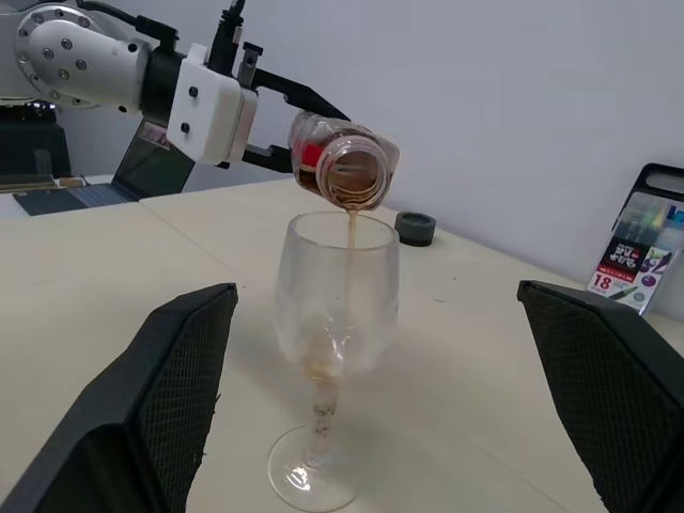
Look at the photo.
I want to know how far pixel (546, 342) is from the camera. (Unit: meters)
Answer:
Roughly 0.090m.
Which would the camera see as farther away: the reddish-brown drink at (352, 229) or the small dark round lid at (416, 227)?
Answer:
The small dark round lid is deeper.
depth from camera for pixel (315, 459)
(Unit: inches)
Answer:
11.2in or so.
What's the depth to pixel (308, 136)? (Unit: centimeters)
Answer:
The camera is 22.5cm from pixel (308, 136).
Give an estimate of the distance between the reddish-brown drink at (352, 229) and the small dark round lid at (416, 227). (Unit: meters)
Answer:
roughly 0.403m
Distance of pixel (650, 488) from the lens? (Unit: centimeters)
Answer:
Roughly 6.2cm.
